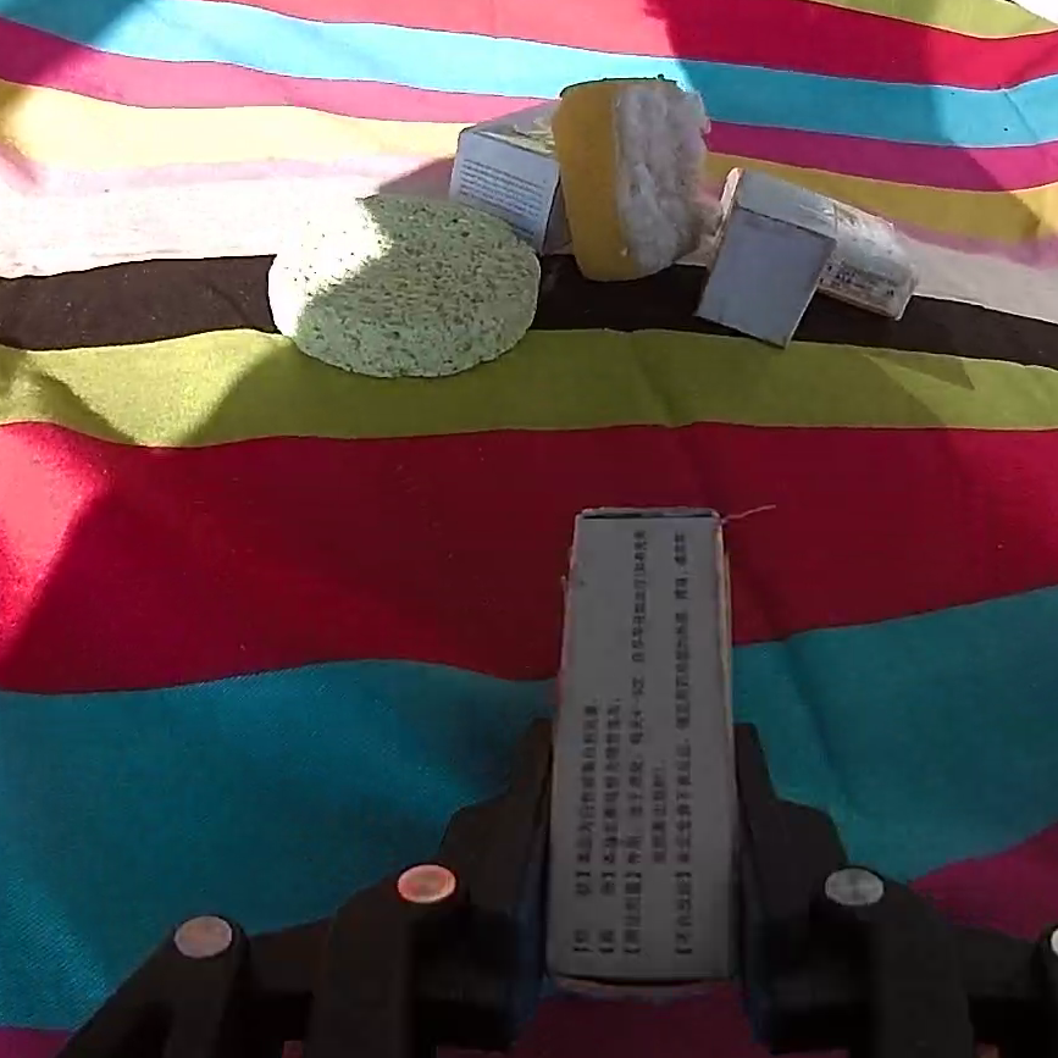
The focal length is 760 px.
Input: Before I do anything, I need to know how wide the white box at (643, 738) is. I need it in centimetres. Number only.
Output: 2.5
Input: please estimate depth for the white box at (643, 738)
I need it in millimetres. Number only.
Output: 105
